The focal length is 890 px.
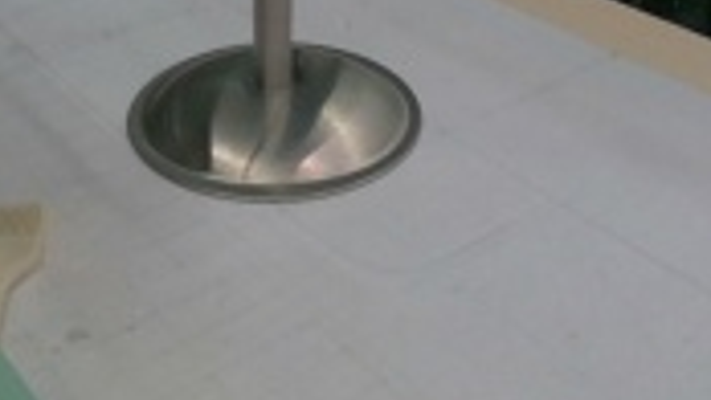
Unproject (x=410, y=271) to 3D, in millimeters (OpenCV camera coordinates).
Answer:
(21, 29, 368)

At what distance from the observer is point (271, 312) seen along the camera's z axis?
0.34m

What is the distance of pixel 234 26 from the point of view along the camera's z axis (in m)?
0.53

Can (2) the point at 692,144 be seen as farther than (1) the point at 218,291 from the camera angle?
Yes

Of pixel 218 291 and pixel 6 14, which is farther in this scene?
pixel 6 14

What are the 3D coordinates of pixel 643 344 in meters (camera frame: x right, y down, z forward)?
(0.103, 0.054, 0.342)

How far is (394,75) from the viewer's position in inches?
19.11

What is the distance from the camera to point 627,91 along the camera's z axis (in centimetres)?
49.0

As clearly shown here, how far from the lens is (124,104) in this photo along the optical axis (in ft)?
1.51

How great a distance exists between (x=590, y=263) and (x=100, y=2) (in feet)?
1.14

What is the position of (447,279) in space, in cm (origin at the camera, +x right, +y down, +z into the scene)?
(3.5, 3.2, 36.4)

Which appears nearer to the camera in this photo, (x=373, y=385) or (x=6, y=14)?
(x=373, y=385)

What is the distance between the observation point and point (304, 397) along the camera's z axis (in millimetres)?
310

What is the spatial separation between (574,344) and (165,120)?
0.727ft

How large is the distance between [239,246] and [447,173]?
4.24 inches

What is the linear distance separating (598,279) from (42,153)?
0.853 ft

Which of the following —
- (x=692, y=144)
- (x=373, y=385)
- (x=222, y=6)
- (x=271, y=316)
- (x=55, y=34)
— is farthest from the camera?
(x=222, y=6)

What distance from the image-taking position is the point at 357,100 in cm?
45.8

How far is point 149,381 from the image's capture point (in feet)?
1.02

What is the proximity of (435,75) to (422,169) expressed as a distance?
9.0 cm

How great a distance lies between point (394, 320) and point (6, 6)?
1.176 feet

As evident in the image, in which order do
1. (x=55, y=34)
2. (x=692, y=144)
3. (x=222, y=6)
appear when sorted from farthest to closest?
1. (x=222, y=6)
2. (x=55, y=34)
3. (x=692, y=144)

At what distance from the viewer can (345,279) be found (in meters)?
0.36
